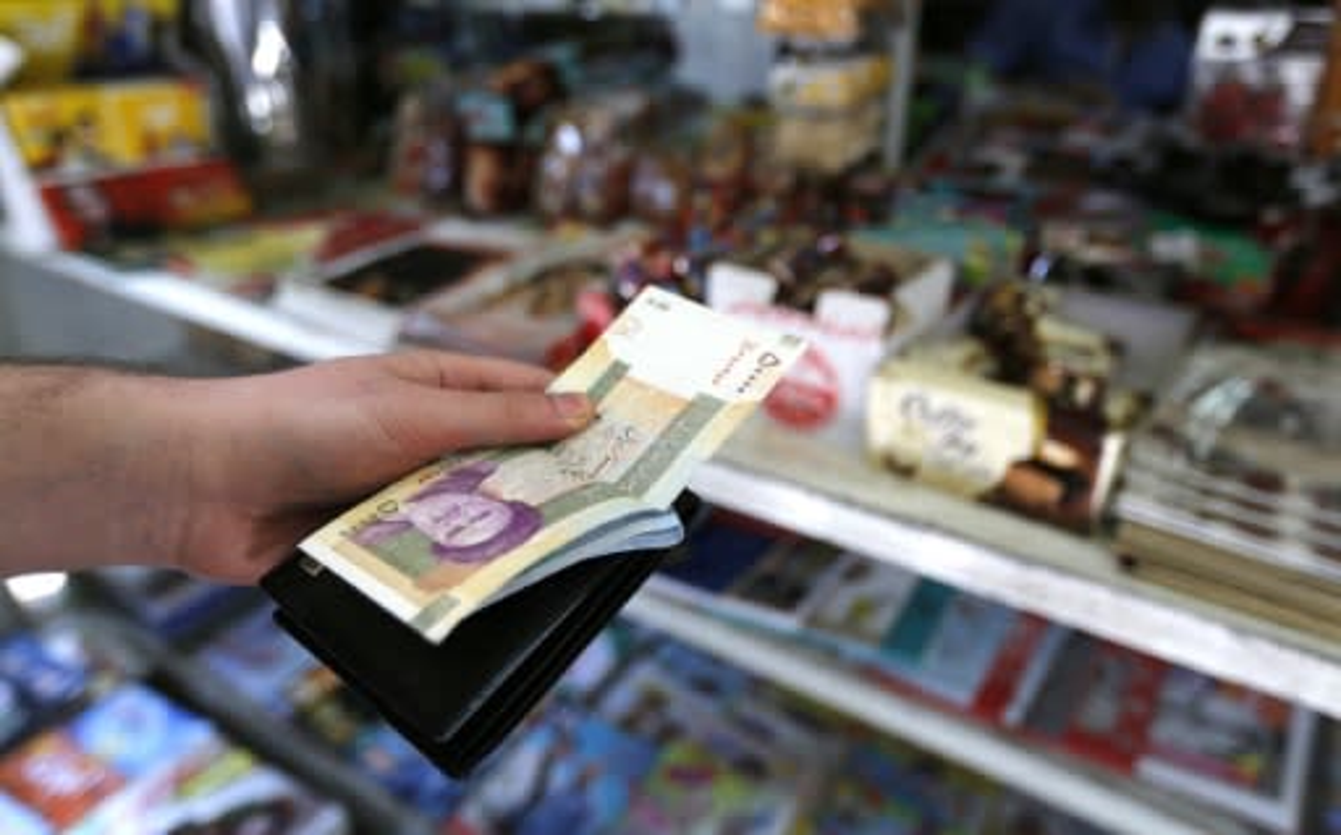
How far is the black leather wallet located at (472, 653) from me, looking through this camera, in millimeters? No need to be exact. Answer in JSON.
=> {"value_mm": 373}
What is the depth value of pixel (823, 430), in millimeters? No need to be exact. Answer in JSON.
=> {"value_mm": 529}
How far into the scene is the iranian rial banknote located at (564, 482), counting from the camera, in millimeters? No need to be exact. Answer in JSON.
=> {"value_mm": 394}
